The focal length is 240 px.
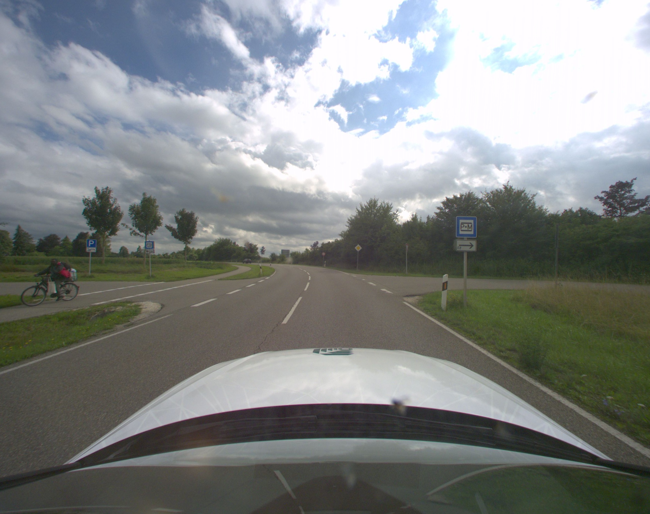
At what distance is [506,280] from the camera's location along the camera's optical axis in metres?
16.1

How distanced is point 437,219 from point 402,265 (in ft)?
21.9

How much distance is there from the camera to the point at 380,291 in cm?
1068

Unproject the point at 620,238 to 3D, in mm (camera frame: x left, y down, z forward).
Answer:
(-19018, -1115, 15910)

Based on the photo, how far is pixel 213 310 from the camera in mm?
7472

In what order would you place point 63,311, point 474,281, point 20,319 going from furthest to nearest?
point 474,281
point 63,311
point 20,319

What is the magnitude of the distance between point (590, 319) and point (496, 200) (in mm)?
19841

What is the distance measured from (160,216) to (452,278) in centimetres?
2541

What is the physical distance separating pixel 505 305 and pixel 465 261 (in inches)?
717

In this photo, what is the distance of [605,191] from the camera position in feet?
79.5

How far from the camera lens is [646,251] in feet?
51.9

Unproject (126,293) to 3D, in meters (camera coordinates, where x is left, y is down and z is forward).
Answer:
(9.86, 1.81, 11.83)

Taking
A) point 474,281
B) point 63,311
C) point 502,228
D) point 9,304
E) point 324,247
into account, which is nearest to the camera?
point 63,311

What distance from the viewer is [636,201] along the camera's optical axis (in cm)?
2179

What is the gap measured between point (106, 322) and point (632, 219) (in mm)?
28277

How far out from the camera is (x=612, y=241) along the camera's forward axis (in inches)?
642

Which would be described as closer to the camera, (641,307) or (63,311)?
(641,307)

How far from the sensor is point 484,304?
7.65 m

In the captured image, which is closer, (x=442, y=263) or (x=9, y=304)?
(x=9, y=304)

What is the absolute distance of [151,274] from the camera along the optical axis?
1917cm

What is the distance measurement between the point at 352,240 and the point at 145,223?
21802mm

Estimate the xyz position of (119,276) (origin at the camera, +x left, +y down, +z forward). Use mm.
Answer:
(16858, 1680, 19531)

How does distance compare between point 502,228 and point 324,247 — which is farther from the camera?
point 324,247
